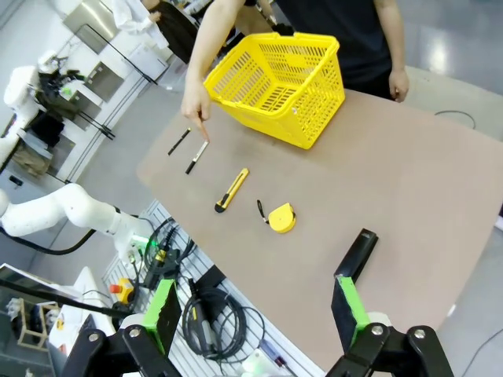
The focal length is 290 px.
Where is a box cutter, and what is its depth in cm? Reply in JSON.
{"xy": [232, 191], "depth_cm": 78.0}
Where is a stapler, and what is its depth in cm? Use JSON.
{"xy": [357, 253], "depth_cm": 49.7}
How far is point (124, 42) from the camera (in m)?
3.366
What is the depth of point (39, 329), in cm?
241.8
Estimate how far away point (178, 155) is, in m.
1.024
